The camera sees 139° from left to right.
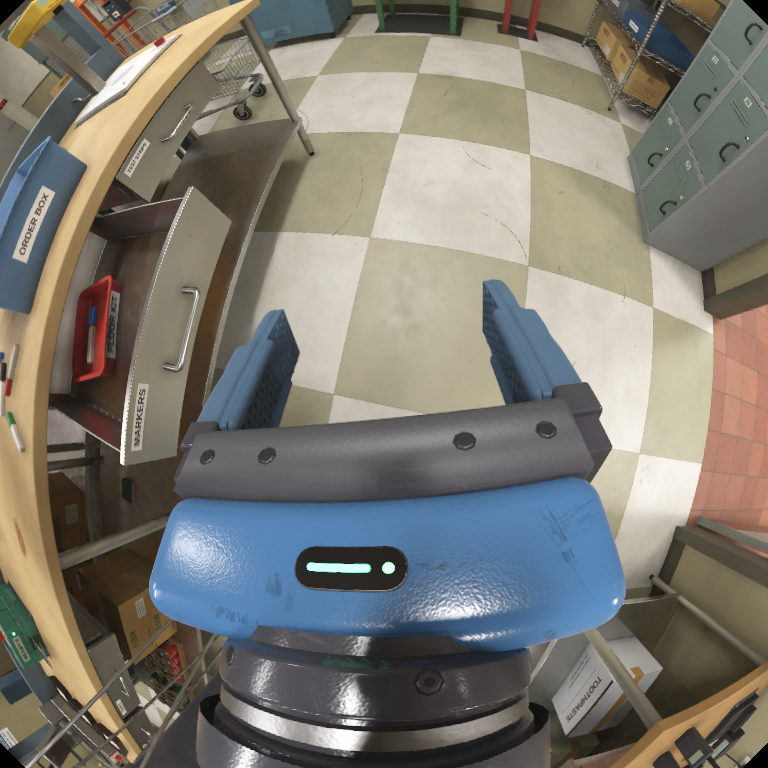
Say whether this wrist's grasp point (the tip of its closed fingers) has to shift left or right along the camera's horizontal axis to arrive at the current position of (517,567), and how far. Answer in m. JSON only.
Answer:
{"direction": "right", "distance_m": 0.021}

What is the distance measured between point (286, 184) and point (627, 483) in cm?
202.4

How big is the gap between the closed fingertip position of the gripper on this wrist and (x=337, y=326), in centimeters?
105.6

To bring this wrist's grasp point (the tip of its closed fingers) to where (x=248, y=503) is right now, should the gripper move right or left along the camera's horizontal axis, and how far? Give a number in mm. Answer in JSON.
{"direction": "left", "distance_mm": 29}

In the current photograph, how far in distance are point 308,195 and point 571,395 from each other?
1493 mm

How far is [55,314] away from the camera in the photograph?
14.05 inches

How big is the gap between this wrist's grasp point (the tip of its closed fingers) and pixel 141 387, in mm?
404

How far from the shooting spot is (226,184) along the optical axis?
1.016m

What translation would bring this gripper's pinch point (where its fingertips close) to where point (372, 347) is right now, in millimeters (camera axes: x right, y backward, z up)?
(-42, -1004, 101)

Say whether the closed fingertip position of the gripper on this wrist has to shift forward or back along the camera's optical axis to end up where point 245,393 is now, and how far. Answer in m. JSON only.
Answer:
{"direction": "back", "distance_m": 0.047}

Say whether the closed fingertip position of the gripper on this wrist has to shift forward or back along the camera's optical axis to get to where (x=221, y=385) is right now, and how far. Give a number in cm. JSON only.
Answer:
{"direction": "back", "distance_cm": 4.3}

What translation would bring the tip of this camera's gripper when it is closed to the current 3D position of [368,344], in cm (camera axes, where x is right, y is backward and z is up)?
(-5.7, -100.7, 11.3)

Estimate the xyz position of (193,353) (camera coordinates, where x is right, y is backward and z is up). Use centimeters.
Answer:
(-67.2, -97.5, 10.8)

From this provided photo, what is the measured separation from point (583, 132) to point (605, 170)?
11.42 inches

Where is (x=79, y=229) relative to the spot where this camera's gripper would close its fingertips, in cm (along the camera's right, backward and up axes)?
(-59.0, -20.5, 26.7)

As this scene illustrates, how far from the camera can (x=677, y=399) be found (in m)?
0.982

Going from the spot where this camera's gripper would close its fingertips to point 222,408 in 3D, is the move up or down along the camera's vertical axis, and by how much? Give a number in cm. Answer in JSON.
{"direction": "down", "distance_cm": 4.0}

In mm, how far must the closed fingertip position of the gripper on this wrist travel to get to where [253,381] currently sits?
71

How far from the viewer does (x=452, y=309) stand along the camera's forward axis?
112.8 cm

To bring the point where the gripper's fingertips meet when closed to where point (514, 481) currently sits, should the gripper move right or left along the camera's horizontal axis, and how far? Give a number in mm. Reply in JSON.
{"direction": "right", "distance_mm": 24}
